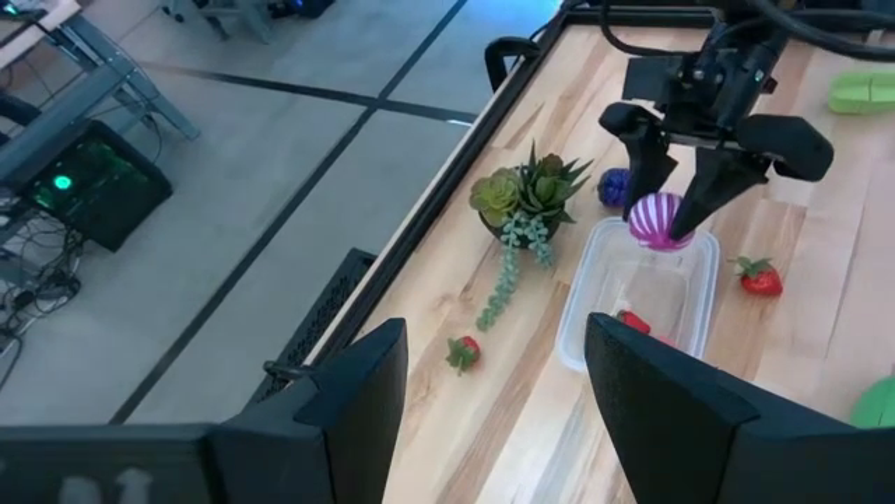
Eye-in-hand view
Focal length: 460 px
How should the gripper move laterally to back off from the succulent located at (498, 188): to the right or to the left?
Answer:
left
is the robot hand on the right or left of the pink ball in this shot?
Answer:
left
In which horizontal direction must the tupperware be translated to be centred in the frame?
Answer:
left
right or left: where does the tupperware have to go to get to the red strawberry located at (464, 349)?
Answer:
left
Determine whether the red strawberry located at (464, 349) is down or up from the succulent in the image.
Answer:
down
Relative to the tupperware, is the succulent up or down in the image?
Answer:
up
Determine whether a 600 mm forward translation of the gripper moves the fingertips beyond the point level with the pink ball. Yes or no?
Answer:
yes
